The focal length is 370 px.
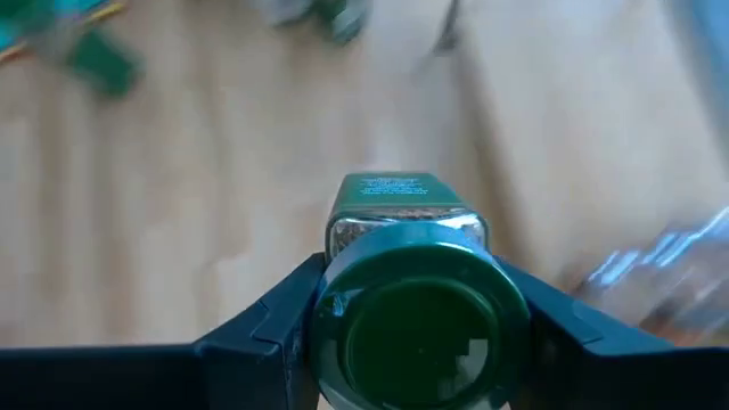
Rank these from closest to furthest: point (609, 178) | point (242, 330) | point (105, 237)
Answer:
point (242, 330) → point (609, 178) → point (105, 237)

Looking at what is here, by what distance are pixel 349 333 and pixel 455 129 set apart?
31.0cm

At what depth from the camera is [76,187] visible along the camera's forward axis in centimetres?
32.9

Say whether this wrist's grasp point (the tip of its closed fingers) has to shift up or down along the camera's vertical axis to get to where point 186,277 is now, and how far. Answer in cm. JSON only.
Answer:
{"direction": "down", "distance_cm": 4.4}

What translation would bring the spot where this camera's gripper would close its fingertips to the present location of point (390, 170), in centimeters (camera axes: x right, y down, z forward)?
(0.7, -5.2, 23.4)

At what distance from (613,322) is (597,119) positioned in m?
0.302

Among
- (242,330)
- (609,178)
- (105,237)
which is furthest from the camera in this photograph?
(105,237)

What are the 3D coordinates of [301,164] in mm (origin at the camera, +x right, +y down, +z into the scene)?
(-65, -38, 341)

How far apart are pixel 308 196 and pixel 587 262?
239 mm

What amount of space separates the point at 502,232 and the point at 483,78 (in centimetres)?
13.8

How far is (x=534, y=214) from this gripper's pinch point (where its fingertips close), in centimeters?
22.1

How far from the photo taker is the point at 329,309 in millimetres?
71

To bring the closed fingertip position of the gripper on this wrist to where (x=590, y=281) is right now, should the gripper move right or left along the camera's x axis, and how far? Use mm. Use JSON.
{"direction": "right", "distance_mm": 137}

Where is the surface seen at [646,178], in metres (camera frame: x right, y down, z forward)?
(0.228, -0.023, 0.302)

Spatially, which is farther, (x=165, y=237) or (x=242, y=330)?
(x=165, y=237)

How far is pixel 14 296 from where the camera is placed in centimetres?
31.1

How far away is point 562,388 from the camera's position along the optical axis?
63mm

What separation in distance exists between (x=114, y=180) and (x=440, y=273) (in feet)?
1.187

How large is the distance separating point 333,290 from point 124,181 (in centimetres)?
34.2

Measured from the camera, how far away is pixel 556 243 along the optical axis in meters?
0.291

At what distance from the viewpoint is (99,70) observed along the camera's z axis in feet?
1.072

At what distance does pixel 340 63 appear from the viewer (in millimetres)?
359

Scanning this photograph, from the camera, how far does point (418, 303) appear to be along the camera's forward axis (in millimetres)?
70

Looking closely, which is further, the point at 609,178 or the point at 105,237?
the point at 105,237

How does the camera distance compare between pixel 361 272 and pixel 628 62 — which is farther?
pixel 628 62

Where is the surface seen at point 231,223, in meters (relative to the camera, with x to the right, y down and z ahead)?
(-0.125, 0.016, 0.329)

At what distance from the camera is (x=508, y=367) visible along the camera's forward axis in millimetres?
71
